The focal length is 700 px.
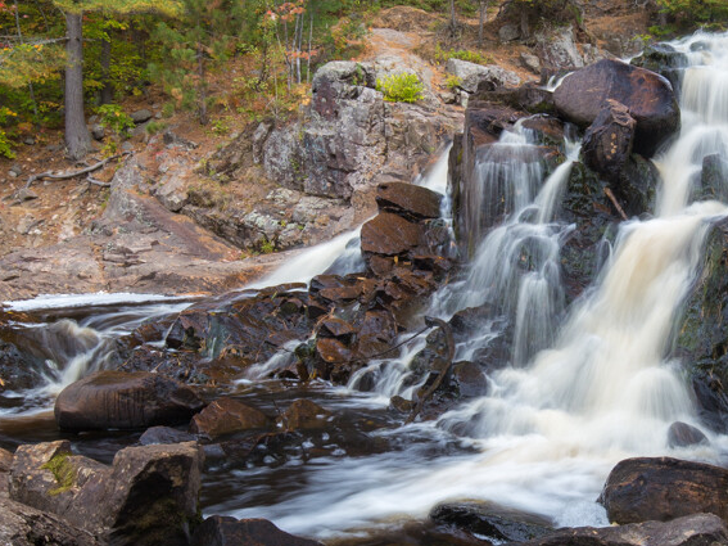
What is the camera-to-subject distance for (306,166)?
14.6 meters

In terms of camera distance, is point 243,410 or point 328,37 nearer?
point 243,410

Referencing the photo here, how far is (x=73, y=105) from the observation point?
16169 millimetres

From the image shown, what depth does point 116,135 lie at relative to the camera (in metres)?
16.6

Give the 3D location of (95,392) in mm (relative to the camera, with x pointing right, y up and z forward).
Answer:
(-2542, -1127, 6831)

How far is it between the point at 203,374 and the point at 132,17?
37.2ft

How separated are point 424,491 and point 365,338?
3448mm

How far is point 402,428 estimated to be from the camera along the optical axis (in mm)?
6778

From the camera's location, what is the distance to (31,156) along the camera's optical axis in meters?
16.7

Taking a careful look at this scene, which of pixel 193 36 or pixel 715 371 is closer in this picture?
pixel 715 371

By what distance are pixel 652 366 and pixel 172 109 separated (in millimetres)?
12504

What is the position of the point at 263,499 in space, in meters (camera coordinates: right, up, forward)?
(-0.74, -1.68, 5.33)

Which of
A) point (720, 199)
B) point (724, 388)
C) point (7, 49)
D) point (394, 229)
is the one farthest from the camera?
point (7, 49)

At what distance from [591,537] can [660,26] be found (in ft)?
62.9

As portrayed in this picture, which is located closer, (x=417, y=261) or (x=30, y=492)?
(x=30, y=492)

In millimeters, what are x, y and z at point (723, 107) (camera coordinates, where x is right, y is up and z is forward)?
(5600, 2579, 10462)

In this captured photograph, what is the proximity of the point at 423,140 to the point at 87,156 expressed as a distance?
310 inches

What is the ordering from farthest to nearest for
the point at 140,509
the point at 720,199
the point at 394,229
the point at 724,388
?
the point at 394,229, the point at 720,199, the point at 724,388, the point at 140,509

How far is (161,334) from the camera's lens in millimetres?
9136

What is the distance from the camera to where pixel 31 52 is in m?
14.8

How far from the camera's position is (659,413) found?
616 cm

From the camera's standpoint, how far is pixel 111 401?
6.77 meters

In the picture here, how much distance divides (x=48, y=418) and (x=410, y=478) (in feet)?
13.1
